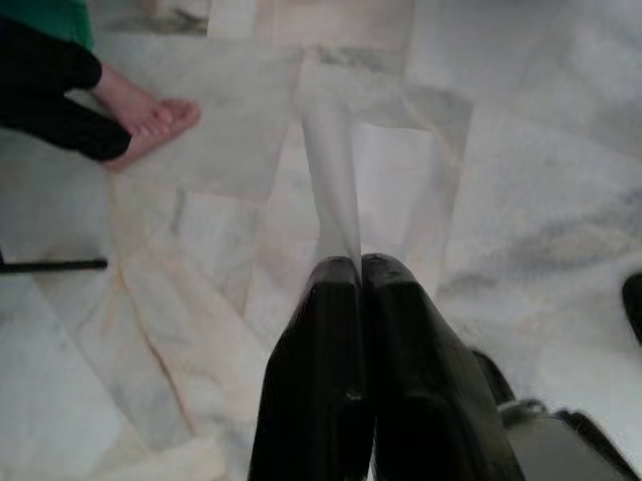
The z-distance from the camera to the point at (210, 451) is 0.737 metres.
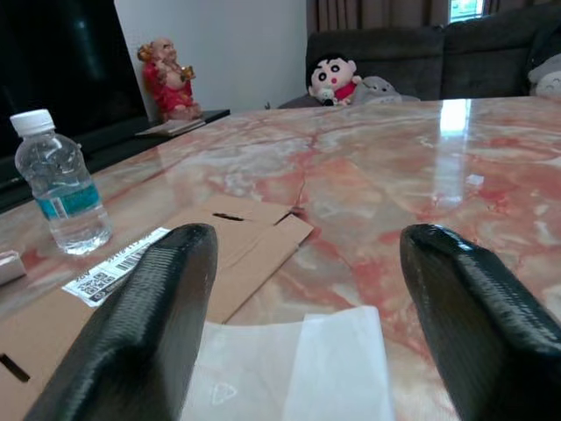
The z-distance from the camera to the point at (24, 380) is 0.194 metres.
